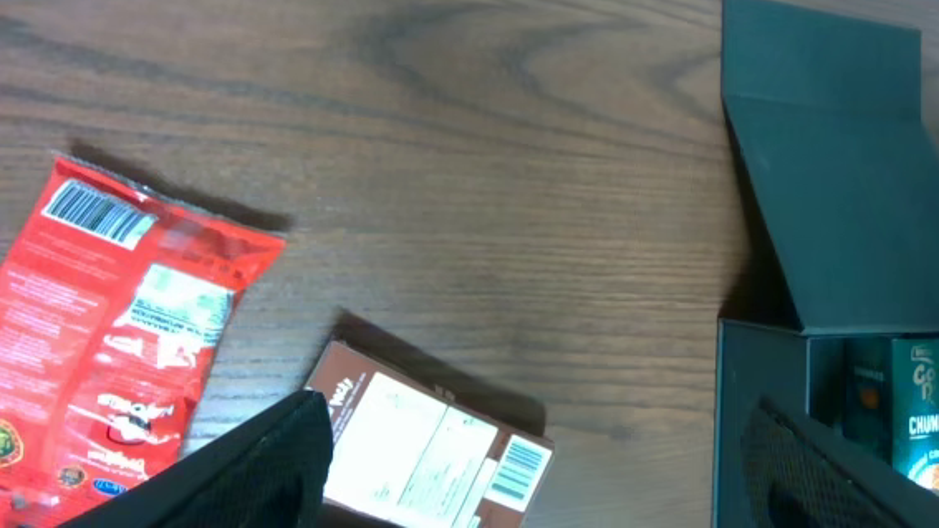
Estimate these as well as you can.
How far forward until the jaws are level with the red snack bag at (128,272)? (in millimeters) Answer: 148mm
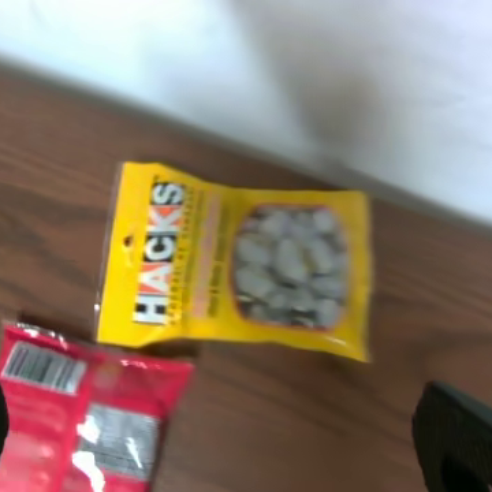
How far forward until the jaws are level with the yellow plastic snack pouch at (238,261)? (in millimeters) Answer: 167mm
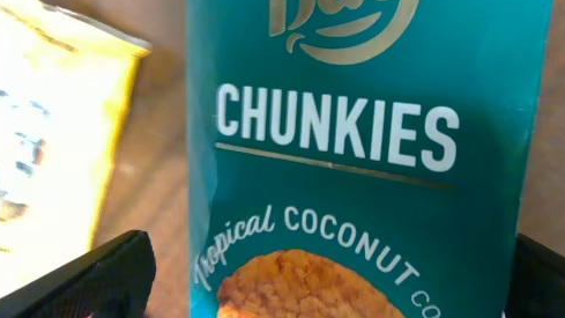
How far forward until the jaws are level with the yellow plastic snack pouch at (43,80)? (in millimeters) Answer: 69mm
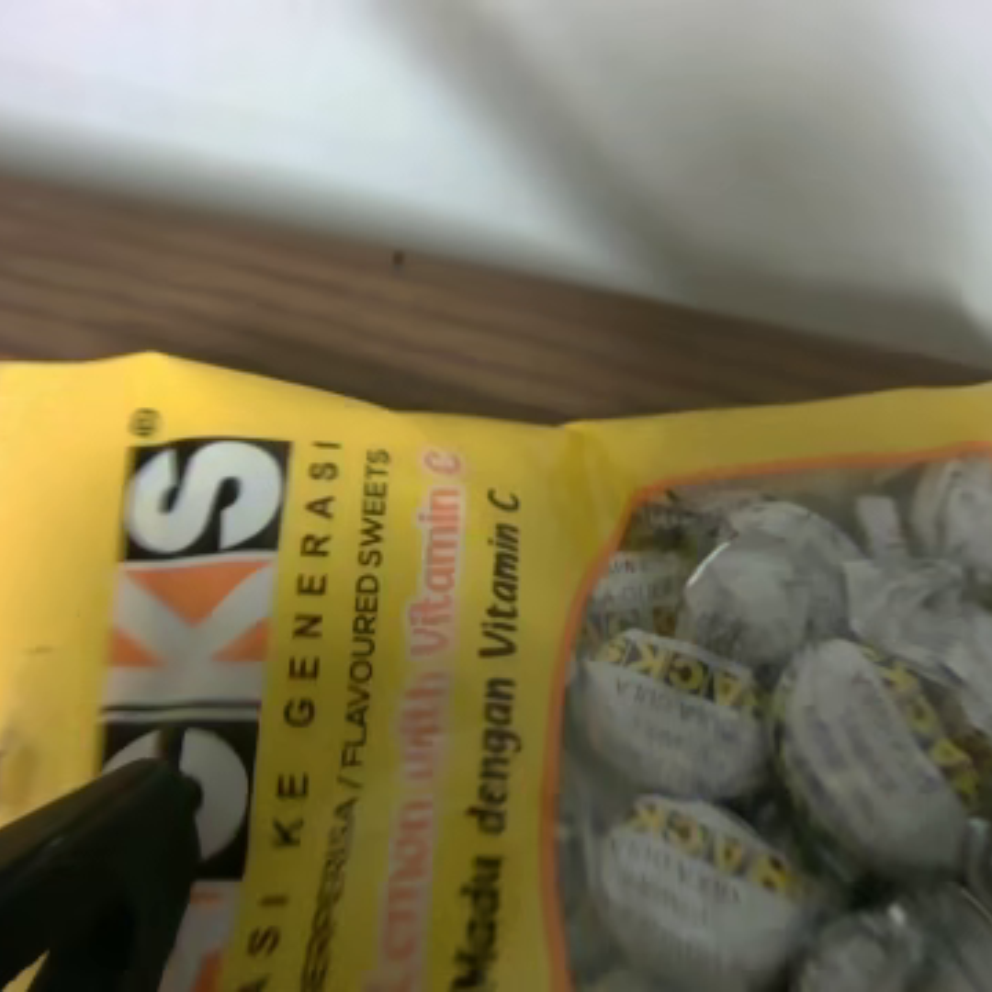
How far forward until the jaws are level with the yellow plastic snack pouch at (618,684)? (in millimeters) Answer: 16mm
